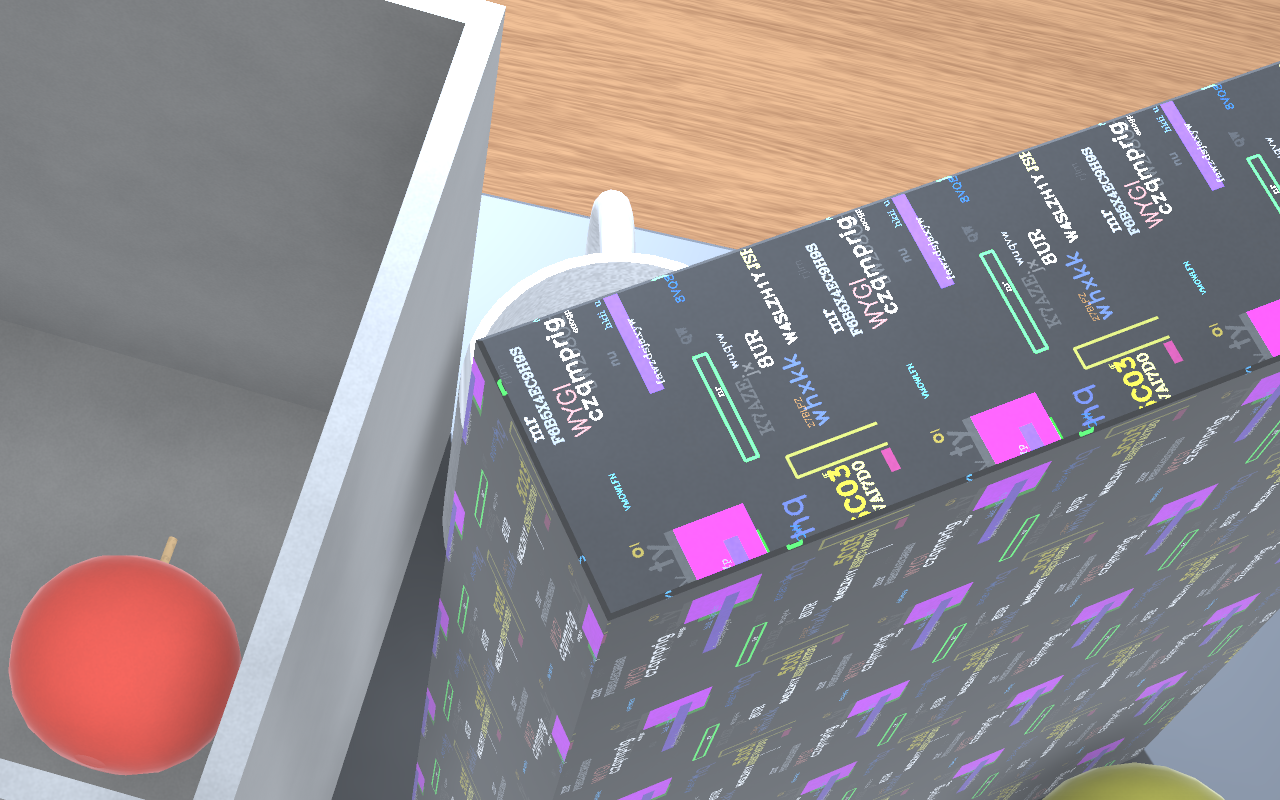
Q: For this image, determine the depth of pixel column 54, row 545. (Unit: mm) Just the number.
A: 716
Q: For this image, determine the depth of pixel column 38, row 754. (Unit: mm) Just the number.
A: 689
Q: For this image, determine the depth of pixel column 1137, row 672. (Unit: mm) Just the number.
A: 617
